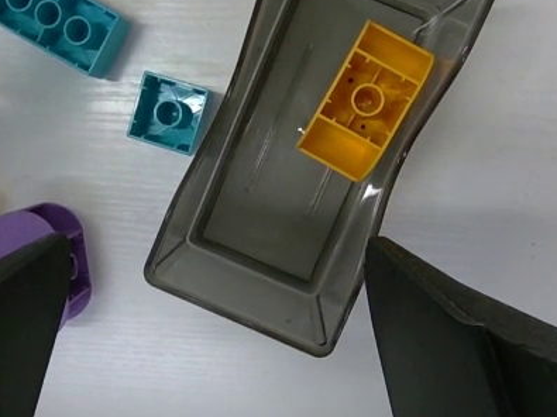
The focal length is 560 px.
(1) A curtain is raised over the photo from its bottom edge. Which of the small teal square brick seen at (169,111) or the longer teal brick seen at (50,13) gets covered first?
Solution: the small teal square brick
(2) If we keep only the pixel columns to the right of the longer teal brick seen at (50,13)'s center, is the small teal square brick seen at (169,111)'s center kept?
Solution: yes
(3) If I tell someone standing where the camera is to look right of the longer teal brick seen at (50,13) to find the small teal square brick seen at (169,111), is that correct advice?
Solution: yes
